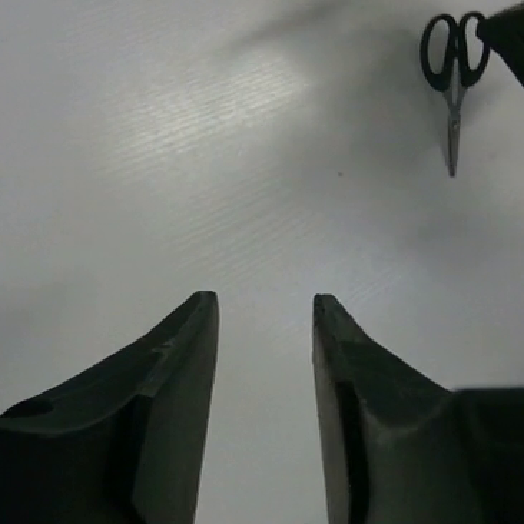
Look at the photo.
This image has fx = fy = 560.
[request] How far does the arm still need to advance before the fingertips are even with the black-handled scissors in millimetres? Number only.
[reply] 268
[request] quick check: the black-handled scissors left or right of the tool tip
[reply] right
